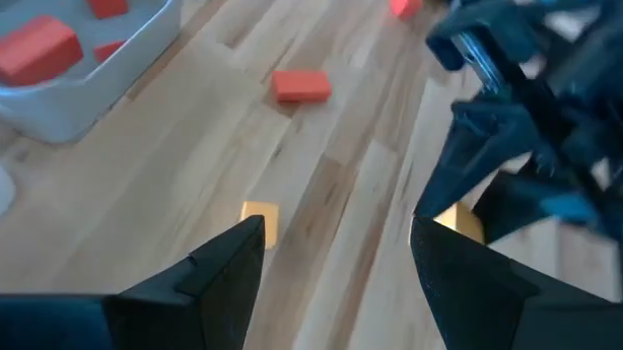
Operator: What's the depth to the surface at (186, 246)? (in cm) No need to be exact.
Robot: I'd say 26 centimetres.
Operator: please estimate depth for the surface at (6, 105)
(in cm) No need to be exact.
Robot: Maybe 21 centimetres.
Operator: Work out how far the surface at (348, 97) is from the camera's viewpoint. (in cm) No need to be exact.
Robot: About 38 centimetres from the camera.
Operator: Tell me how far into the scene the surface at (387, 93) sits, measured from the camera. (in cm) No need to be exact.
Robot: About 40 centimetres from the camera.
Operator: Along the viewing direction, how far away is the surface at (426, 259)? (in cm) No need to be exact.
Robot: Roughly 9 centimetres.
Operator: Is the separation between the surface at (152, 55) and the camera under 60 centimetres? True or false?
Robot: true
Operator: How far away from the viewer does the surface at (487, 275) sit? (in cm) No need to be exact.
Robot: Roughly 7 centimetres from the viewpoint.
